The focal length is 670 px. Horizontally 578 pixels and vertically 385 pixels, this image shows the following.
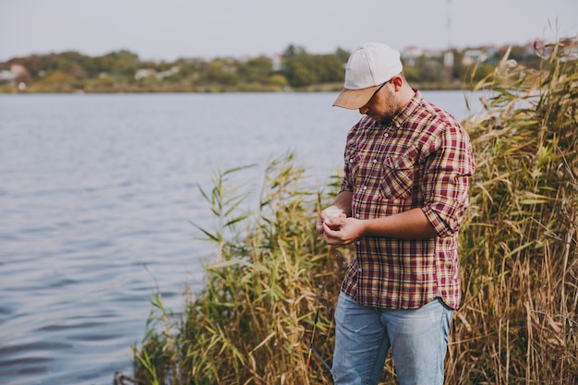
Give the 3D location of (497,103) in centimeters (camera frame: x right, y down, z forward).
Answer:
(146, -62, 468)

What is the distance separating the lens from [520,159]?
441cm

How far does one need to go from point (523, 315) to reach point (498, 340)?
216mm

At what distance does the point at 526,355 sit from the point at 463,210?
1.46 m

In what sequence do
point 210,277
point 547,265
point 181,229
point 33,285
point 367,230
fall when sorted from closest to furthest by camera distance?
point 367,230, point 547,265, point 210,277, point 33,285, point 181,229

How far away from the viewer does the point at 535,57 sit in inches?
203

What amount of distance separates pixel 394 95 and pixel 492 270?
1779mm

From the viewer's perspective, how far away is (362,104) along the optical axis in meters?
2.73

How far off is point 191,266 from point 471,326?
18.2 ft

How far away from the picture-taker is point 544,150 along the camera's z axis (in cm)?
412

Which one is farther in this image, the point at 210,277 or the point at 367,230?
the point at 210,277

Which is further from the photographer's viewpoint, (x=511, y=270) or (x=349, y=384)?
(x=511, y=270)

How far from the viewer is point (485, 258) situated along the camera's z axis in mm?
4137

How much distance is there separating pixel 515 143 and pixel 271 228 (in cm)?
180

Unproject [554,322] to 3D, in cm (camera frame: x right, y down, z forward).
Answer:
(143, 70, 359)

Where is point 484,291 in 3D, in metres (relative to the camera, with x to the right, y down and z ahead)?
(1.21, 0.61, 4.12)

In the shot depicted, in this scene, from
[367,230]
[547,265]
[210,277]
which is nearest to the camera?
[367,230]

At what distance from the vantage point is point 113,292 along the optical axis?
848 centimetres

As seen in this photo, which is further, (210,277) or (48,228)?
(48,228)

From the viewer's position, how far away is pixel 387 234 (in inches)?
105

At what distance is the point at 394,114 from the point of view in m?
2.78

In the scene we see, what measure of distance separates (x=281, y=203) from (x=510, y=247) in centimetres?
167

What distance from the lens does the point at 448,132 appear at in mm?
2641
